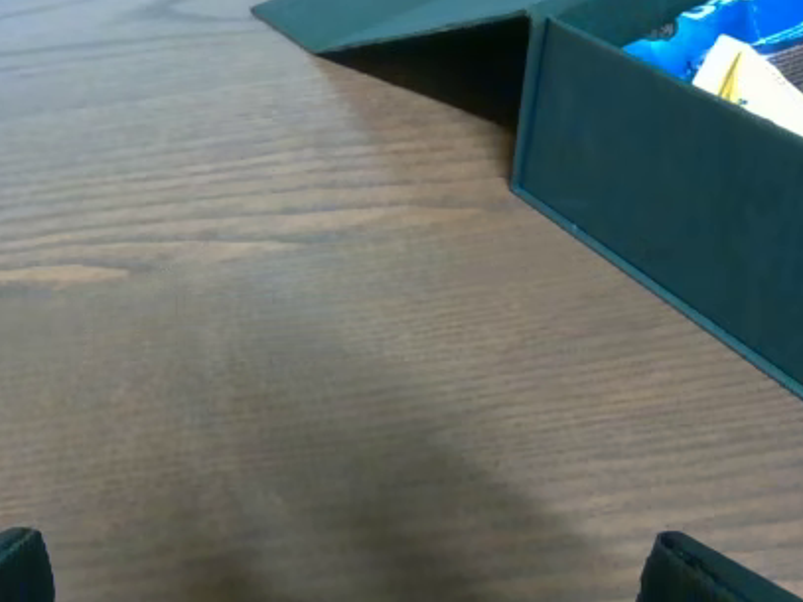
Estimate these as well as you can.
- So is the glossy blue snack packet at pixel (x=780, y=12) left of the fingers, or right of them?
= right
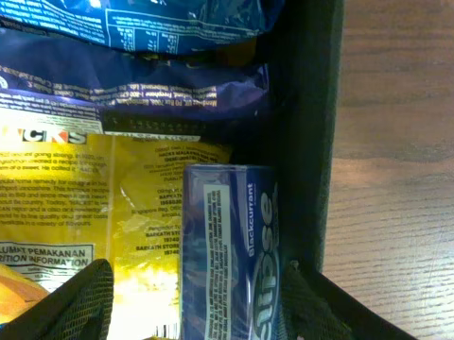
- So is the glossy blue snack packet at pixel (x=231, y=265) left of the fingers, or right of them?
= right
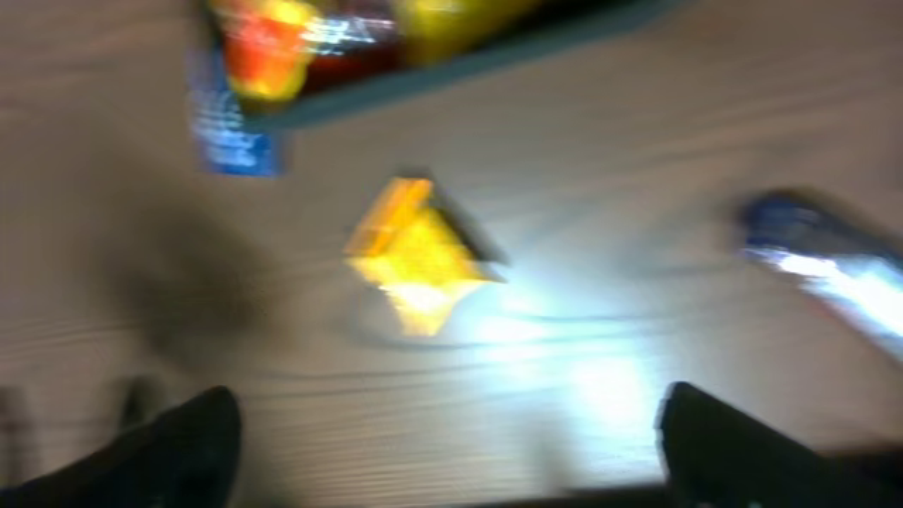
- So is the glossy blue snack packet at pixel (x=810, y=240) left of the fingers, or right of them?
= right
